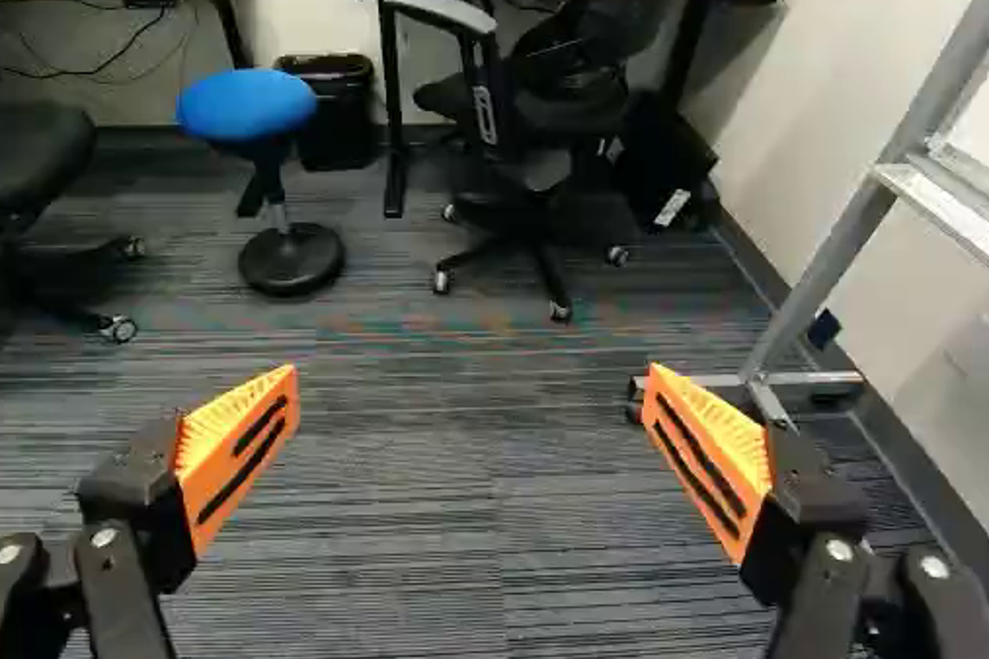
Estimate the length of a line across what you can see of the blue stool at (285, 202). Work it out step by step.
True size ≈ 60.9 cm
Endpoints: (230, 71), (321, 285)
Size in pixels = √((321 − 230)² + (285 − 71)²) = 233 px
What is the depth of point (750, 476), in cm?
11.9
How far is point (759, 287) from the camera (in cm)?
147.2
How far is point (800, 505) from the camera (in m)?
0.11
